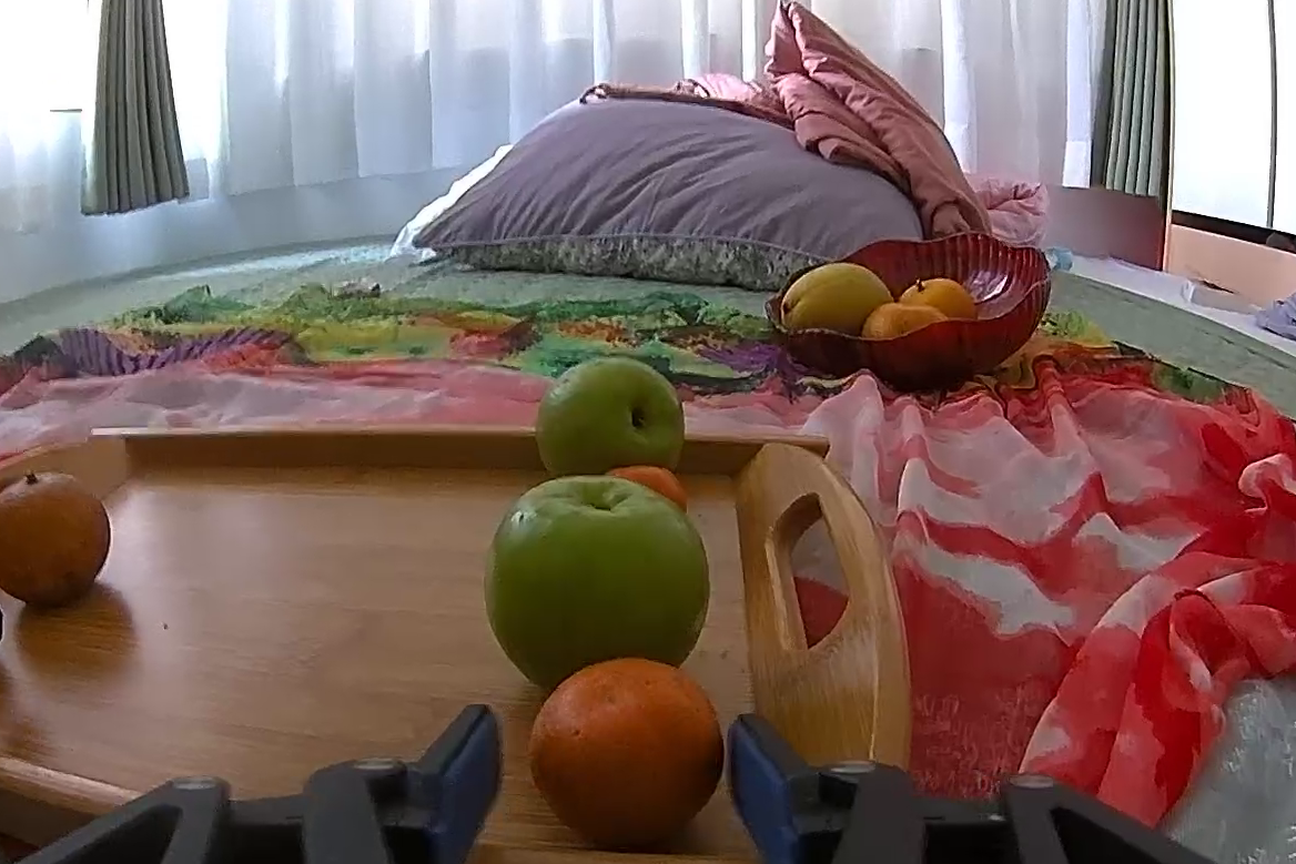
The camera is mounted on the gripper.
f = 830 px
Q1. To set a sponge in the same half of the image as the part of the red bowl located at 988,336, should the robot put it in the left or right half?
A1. right

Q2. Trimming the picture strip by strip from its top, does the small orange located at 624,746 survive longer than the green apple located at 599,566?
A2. yes

